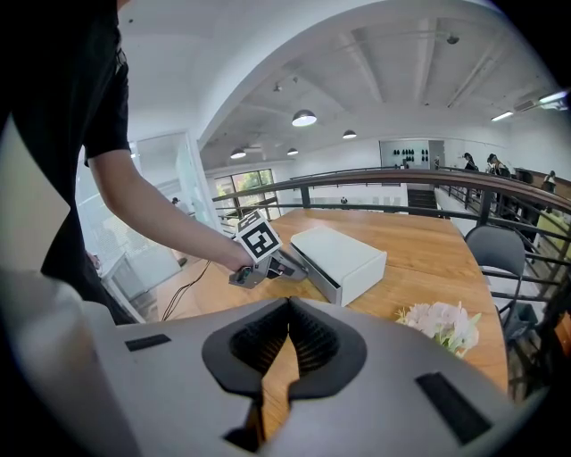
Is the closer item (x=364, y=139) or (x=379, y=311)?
(x=379, y=311)

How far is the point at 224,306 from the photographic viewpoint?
1.122 feet

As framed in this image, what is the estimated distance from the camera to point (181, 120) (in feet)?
5.71

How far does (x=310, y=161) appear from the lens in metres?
5.99

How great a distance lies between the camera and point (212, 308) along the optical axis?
34.1 cm

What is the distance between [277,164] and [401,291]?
675.6 cm

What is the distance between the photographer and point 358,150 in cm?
479.0

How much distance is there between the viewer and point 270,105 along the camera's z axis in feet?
9.98

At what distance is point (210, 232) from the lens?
23.9 cm

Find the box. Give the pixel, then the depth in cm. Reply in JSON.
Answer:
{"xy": [343, 254], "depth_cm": 32.3}

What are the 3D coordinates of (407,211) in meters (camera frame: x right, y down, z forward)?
(0.744, -0.114, 0.680)

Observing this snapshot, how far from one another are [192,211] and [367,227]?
383.3 cm

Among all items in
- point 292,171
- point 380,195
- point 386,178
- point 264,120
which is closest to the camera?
point 386,178

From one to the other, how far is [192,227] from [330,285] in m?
0.30

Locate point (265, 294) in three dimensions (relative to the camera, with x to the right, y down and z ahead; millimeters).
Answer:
(-64, 186, 365)

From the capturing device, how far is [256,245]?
240 millimetres

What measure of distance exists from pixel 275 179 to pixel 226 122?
343.9cm

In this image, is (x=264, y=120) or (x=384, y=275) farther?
(x=264, y=120)
